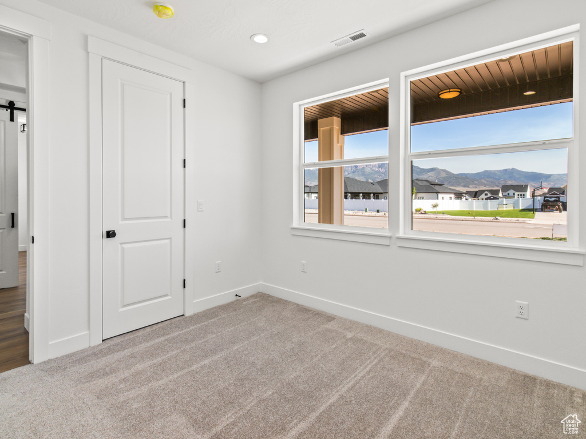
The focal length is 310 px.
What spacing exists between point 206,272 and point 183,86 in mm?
1921

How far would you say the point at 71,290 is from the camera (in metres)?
2.42

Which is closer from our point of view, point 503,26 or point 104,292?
point 503,26

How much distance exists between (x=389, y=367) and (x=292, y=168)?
2.23m

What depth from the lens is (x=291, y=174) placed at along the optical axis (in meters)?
3.56

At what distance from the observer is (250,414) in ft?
5.72

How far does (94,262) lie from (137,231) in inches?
16.3

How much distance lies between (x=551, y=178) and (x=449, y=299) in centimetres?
112

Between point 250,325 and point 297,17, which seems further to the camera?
point 250,325

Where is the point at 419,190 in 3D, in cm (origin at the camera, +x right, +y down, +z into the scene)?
(111, -25, 272)

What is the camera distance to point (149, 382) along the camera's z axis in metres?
2.02

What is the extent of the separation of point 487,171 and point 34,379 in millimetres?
3507

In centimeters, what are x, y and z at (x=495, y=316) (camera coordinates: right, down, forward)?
(149, 71, 228)

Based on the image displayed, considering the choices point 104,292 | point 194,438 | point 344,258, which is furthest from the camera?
point 344,258

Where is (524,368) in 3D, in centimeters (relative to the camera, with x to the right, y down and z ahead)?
(161, 104, 216)

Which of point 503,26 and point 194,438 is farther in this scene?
point 503,26

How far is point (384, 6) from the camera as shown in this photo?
2.25 meters

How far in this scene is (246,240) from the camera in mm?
3783

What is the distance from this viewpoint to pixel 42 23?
220cm

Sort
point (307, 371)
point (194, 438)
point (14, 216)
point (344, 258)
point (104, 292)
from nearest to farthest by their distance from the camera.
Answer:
point (194, 438) < point (307, 371) < point (104, 292) < point (344, 258) < point (14, 216)

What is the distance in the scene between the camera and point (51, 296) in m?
2.31

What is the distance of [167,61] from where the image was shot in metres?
2.92

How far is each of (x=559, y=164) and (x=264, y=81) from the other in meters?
3.03
